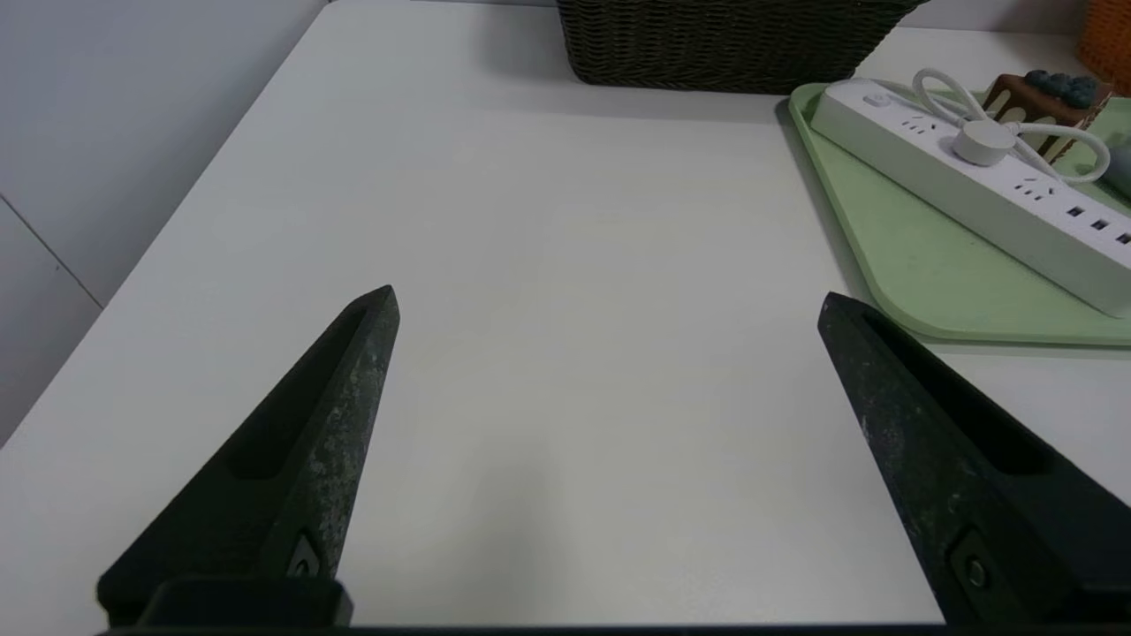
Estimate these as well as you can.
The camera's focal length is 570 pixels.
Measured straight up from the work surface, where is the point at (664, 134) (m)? roughly 0.00 m
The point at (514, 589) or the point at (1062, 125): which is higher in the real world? the point at (1062, 125)
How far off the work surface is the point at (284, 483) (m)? roughly 0.16 m
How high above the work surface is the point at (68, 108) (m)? roughly 0.06 m
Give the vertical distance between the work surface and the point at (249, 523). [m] roughly 0.17 m
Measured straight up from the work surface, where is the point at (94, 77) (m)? roughly 0.07 m
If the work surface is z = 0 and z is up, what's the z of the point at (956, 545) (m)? roughly 0.16 m
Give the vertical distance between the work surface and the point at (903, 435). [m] roughly 0.15 m
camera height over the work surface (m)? roughly 0.23 m
